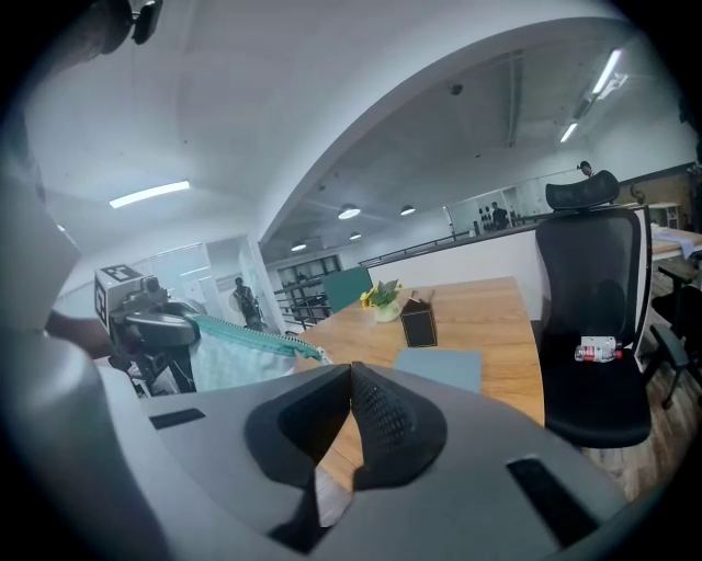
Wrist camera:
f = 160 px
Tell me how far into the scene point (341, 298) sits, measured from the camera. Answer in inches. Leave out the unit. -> 65.4
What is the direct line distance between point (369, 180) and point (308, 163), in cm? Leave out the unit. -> 276.8
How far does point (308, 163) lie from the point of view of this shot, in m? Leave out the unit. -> 1.542
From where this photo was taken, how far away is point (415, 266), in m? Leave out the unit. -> 1.041
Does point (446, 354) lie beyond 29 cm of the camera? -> Yep
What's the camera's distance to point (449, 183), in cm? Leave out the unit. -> 436.3
